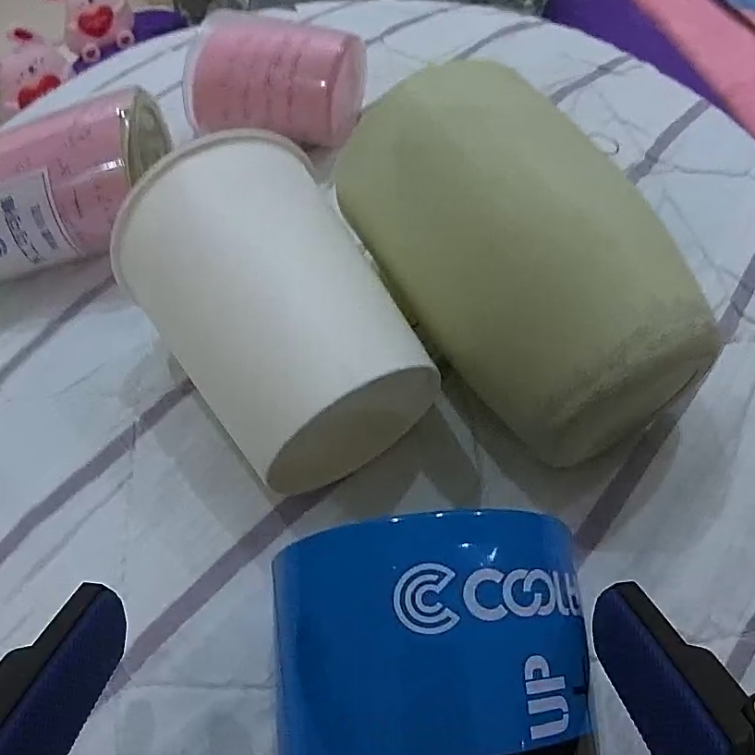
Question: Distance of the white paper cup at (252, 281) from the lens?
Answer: Roughly 13.3 cm

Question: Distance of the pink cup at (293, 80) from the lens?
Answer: Roughly 20.6 cm

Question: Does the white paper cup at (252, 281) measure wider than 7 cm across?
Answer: No

